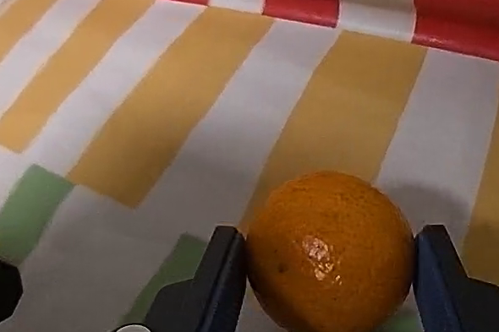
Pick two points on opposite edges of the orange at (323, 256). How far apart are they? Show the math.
Actual size ≈ 3.7 cm
Edge pixels: (250, 265), (414, 247)
Size in pixels = √((414 - 250)² + (265 - 247)²) = 165 px
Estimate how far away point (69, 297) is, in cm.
14.7
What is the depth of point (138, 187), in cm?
17.6
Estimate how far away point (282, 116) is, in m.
0.195
